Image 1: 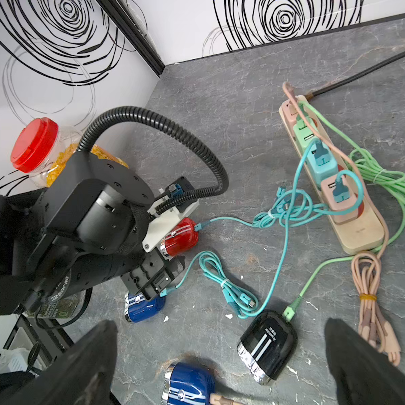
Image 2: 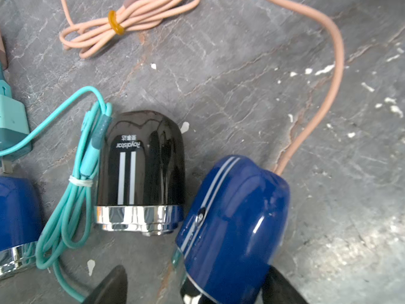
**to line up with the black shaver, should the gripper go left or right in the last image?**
left

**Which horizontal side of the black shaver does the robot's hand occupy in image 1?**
left

